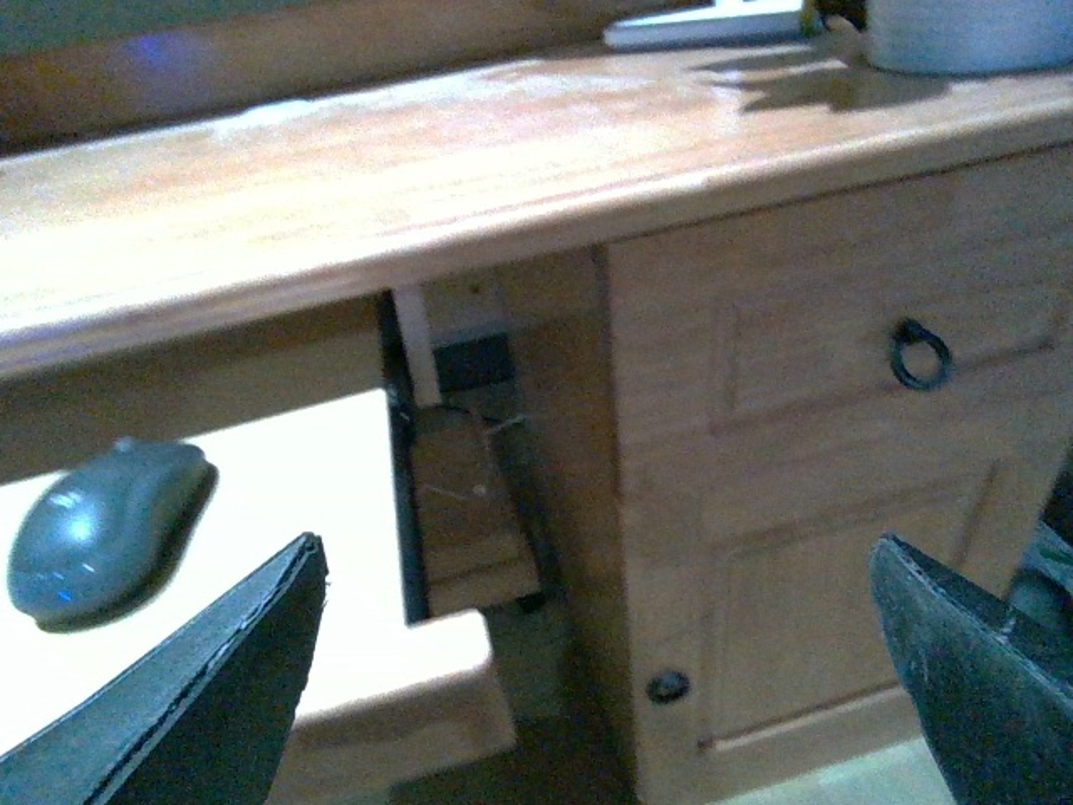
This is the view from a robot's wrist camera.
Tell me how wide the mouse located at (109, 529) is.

5.1 cm.

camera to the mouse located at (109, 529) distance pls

24.0 cm.

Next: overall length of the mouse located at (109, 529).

8.0 cm.

